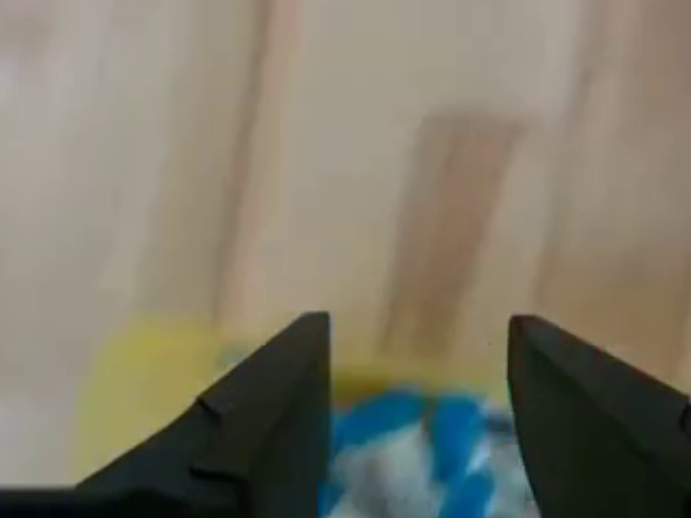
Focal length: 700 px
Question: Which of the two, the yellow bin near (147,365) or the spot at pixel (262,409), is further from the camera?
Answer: The yellow bin near (147,365).

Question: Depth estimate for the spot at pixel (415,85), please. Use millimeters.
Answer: Approximately 217 millimeters.

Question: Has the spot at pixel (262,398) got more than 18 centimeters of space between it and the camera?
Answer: No.

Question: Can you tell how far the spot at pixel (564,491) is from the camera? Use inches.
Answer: Approximately 3.4 inches.

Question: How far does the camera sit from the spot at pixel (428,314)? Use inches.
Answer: Approximately 8.5 inches.

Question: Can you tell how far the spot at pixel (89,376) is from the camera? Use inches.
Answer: Approximately 9.7 inches.

